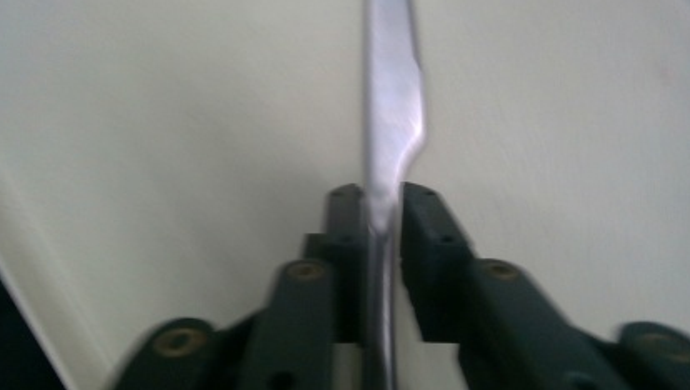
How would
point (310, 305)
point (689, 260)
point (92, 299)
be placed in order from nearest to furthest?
point (310, 305) < point (689, 260) < point (92, 299)

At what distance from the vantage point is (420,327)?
0.262 feet

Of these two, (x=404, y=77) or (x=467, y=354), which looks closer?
(x=467, y=354)

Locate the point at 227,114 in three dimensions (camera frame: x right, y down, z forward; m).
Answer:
(-0.048, -0.033, 0.147)

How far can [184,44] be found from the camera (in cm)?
15.0

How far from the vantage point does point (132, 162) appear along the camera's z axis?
15.2 cm

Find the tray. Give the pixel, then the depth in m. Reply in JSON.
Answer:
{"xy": [160, 119], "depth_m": 0.151}

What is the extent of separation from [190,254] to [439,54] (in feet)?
0.408

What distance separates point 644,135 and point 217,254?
161 mm

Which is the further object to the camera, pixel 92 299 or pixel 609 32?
pixel 92 299

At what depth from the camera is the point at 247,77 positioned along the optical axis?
0.146 m

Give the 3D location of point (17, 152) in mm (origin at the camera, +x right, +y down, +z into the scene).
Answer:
(-145, -19, 159)

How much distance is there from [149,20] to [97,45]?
0.085 feet

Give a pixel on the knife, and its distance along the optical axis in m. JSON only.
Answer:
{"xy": [392, 119], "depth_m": 0.119}

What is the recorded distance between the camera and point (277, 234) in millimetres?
142

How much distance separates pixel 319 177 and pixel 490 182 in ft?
0.208

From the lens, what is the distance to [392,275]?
0.107 metres

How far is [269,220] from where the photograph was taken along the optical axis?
0.467ft

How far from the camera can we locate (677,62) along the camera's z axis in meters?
0.122
